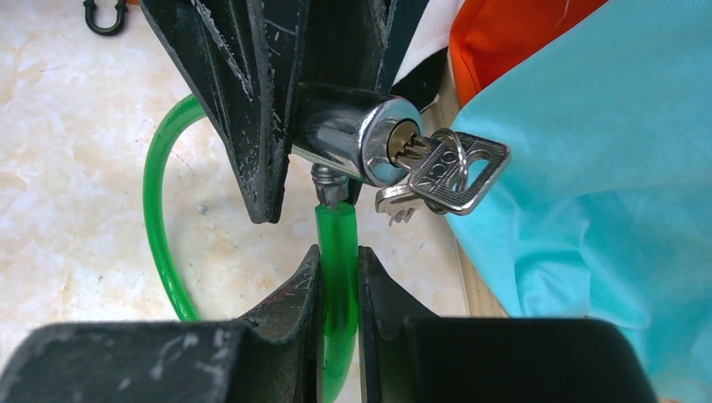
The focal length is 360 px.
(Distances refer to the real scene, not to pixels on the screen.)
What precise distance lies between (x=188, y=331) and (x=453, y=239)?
0.357 m

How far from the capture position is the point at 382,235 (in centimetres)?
35.1

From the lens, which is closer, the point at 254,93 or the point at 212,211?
the point at 254,93

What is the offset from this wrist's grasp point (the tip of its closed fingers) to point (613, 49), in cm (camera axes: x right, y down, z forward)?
(14.6, -10.6, 4.9)

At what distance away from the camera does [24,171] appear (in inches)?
11.16

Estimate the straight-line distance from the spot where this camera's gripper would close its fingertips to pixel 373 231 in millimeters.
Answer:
201

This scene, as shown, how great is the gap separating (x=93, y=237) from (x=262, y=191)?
25.8cm

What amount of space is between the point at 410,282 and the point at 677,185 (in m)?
0.216

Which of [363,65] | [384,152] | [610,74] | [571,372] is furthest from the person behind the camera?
[610,74]

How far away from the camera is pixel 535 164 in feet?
0.914

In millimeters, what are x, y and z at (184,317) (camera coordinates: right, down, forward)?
(-131, 87, 276)

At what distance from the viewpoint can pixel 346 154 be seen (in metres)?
0.080

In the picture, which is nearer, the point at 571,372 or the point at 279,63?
the point at 571,372

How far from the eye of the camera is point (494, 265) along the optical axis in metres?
0.309

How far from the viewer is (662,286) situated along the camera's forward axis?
0.334m

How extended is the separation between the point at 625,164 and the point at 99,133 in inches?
16.00

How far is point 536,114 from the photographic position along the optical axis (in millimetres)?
256

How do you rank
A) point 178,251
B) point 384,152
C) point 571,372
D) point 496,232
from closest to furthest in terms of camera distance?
point 571,372 < point 384,152 < point 178,251 < point 496,232

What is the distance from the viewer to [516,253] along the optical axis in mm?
356

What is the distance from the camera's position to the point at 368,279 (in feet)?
0.345

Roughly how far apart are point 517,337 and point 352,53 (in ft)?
0.303

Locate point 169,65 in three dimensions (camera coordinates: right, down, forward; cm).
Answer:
(-17.9, -13.3, 34.5)

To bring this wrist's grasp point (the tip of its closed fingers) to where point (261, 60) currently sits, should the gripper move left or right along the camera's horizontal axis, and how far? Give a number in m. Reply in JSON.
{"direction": "left", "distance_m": 0.017}

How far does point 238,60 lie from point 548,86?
0.218 m

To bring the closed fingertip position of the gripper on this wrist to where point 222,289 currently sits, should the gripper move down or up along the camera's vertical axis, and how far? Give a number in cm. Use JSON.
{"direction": "down", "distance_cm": 4.9}

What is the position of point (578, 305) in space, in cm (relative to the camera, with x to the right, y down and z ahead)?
(20.4, 9.3, 32.9)

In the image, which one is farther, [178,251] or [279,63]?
[178,251]
